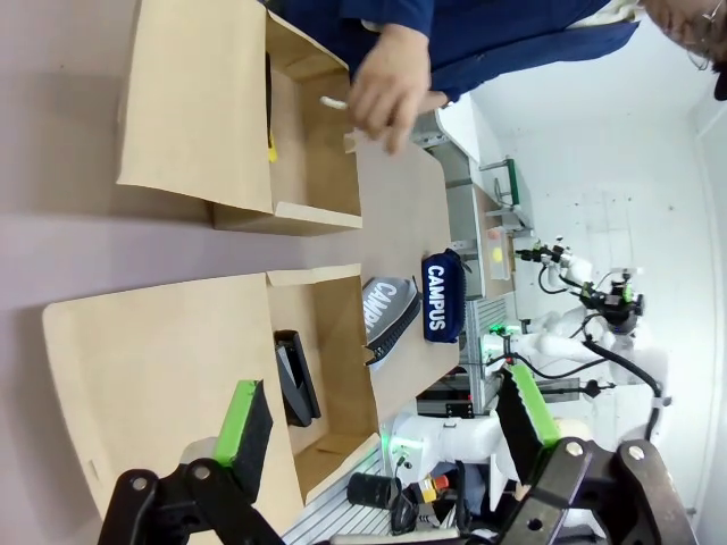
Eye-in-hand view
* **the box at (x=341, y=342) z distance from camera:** 553 mm
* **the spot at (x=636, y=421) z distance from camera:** 2770 mm
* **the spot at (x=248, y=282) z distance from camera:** 348 mm
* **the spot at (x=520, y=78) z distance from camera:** 2580 mm
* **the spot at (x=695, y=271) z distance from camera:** 2546 mm
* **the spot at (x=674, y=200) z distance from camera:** 2640 mm
